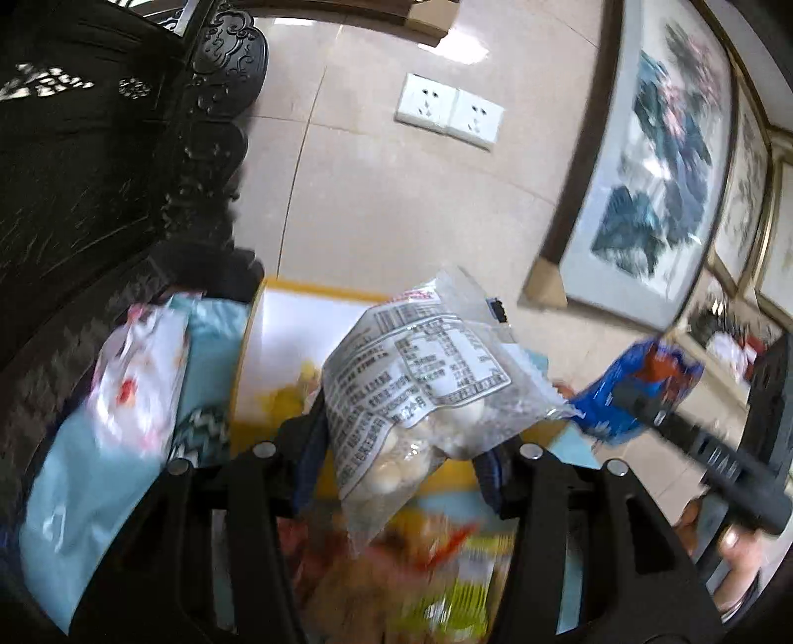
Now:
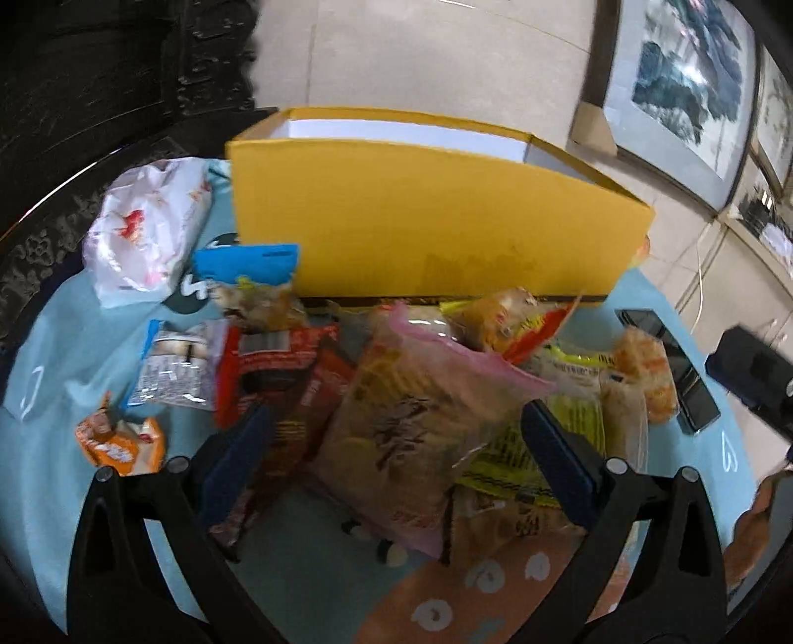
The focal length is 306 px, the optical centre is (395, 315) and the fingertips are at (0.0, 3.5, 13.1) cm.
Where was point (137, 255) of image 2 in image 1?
[133, 423]
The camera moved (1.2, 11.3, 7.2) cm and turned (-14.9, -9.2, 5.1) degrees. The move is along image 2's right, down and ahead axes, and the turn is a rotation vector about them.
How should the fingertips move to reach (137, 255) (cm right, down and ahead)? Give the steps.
In image 1: (133, 423)
Lens distortion: too large to triangulate
Depth by eye ~ 18.2 cm
Right of the camera ~ -21.5 cm
Down from the camera ~ -5.0 cm
From the fingertips = (right, down, depth) - fingertips = (-21.5, -5.0, 18.2) - (0.0, 3.5, 13.1) = (-21.5, -8.5, 5.1) cm
Would the fingertips close on that exact spot? no
